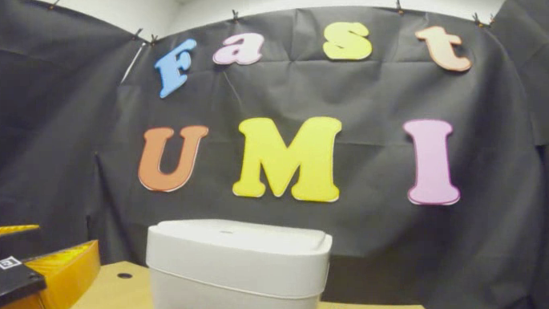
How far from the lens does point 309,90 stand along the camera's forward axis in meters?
0.87

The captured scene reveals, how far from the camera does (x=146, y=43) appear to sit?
1303mm

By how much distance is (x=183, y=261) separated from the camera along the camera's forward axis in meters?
0.21

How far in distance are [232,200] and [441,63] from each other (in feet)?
3.08

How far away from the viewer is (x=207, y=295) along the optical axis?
198 mm

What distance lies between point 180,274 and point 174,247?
0.03 meters

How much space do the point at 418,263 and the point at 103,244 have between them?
125.7 cm

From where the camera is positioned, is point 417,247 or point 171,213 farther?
point 171,213

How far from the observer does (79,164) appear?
3.171ft

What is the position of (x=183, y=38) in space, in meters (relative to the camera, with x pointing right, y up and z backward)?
(-0.481, 0.749, -1.207)

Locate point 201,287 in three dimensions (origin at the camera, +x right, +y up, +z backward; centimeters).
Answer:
(-7.0, -13.8, -20.1)

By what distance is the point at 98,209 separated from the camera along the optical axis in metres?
0.95

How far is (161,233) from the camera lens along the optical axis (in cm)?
22.7

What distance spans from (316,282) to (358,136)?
2.096ft

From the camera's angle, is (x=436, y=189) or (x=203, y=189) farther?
(x=203, y=189)

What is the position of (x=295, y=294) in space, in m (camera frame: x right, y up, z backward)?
(0.019, -0.136, -0.190)

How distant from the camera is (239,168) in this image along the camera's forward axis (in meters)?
0.85

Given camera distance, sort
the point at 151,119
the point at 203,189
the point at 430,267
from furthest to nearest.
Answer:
the point at 151,119 > the point at 203,189 > the point at 430,267

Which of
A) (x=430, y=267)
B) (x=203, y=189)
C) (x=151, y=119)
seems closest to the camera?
(x=430, y=267)

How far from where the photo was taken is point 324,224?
2.348 feet

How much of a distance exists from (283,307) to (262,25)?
122.9cm

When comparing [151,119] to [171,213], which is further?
[151,119]

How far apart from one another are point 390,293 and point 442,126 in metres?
0.61
